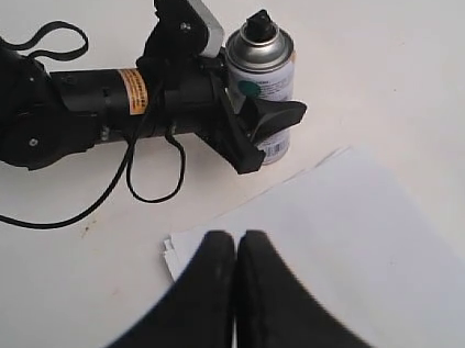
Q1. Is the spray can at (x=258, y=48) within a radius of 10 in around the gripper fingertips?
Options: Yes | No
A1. No

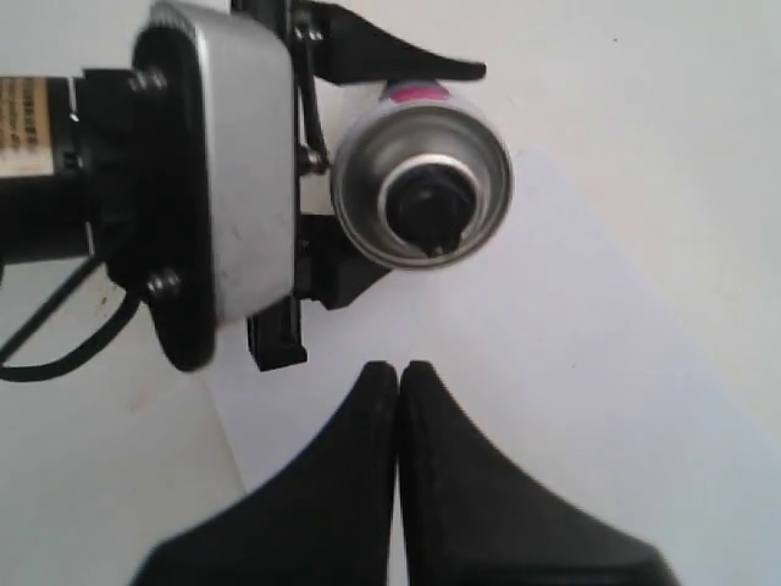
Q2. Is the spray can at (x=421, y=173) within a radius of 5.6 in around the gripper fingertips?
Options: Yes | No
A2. Yes

